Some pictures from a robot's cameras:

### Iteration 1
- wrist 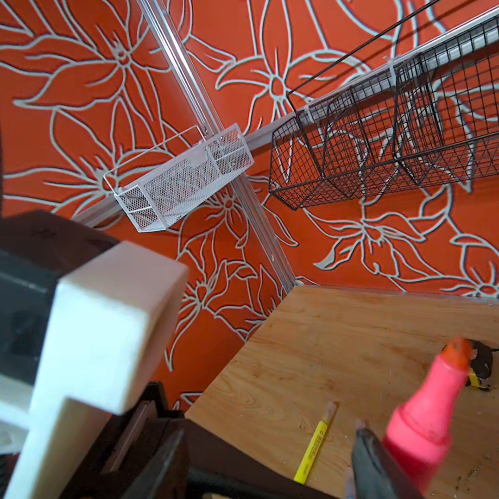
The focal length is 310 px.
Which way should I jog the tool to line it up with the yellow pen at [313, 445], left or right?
right

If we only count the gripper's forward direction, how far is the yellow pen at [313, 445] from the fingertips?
24.7 cm


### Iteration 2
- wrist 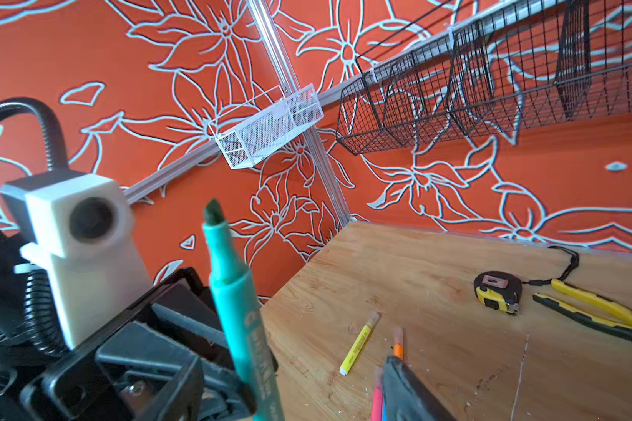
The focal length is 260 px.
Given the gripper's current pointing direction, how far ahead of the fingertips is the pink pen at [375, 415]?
15.8 cm

